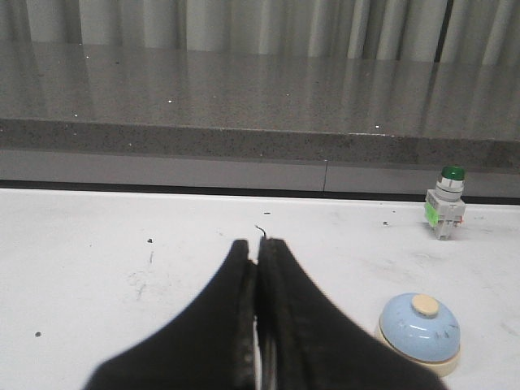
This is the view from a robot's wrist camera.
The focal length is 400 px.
Measured end to end, the green-topped button @ (446, 201) is approximately 8.3 cm.
In this image, the depth of the bell @ (420, 333) is roughly 29.5 cm.
In the real scene, the bell @ (420, 333) and the green-topped button @ (446, 201) are separated by 19.6 cm, point to point.
The range from the camera to the green-topped button @ (446, 201) is 44.6 cm.
